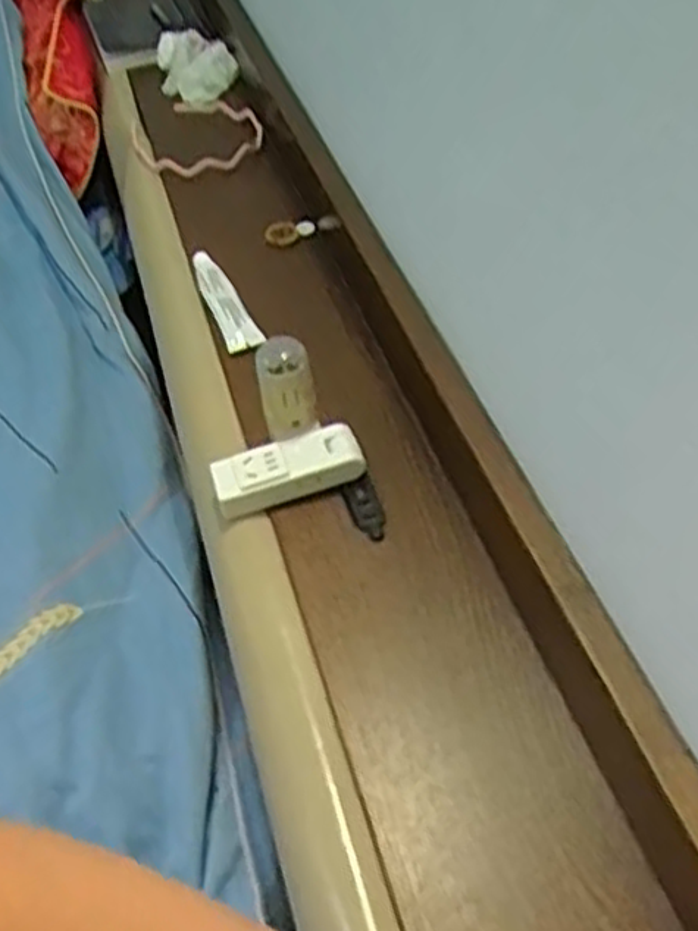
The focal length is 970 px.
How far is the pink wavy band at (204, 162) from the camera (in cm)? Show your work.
Edges: (134, 150), (262, 125)
Actual size ≈ 13.3 cm
Size in the image = √((262 - 134)² + (150 - 125)²) = 130 px
Depth = focal length · actual size / size in the image = 970 · 13.3 / 130 = 99.2 cm
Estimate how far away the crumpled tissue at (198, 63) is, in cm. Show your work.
Edges: (158, 67), (239, 67)
Actual size ≈ 9.0 cm
Size in the image = 239 - 158 = 81 px
Depth = focal length · actual size / size in the image = 970 · 9.0 / 81 = 107.8 cm
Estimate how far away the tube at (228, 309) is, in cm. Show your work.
Edges: (193, 254), (252, 349)
Actual size ≈ 8.8 cm
Size in the image = √((252 - 193)² + (349 - 254)²) = 112 px
Depth = focal length · actual size / size in the image = 970 · 8.8 / 112 = 76.2 cm
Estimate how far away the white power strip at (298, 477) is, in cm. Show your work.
Edges: (214, 495), (361, 448)
Actual size ≈ 9.8 cm
Size in the image = √((361 - 214)² + (495 - 448)²) = 154 px
Depth = focal length · actual size / size in the image = 970 · 9.8 / 154 = 61.7 cm
